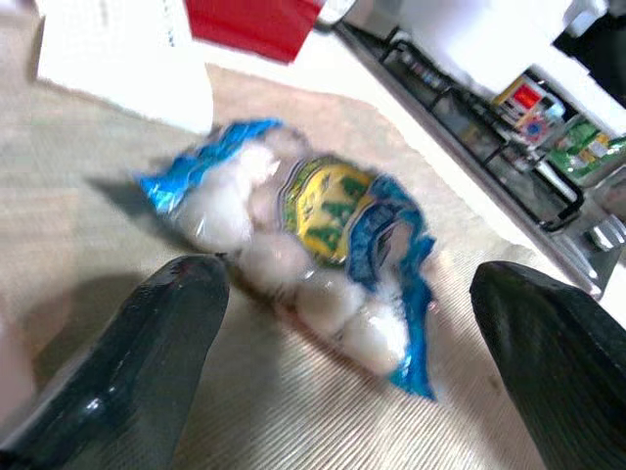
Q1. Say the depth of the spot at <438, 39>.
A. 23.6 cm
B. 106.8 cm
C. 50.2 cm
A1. C

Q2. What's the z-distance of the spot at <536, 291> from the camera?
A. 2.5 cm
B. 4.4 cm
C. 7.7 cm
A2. C

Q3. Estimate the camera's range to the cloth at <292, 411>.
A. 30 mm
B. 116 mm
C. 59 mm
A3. B

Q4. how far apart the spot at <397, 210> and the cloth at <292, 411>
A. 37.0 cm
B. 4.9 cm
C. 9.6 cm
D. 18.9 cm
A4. C

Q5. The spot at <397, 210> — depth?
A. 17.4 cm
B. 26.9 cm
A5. A

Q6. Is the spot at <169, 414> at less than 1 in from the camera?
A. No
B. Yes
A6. A

